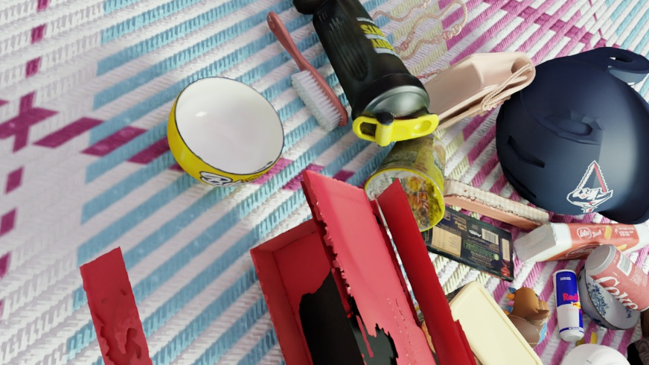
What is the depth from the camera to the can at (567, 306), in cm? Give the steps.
Edge pixels: (563, 269), (572, 342)
Actual span across the view ~ 10.2 cm
Apparent span = sqrt((572 - 563)**2 + (342 - 269)**2) = 74 px
Focal length ~ 680 px
Depth = focal length * actual span / apparent span = 680 * 10.2 / 74 = 93.7 cm
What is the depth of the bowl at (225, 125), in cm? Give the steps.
Edge pixels: (167, 131), (284, 132)
Actual span across the view ~ 12.2 cm
Apparent span = sqrt((284 - 167)**2 + (132 - 131)**2) = 117 px
Depth = focal length * actual span / apparent span = 680 * 12.2 / 117 = 70.9 cm
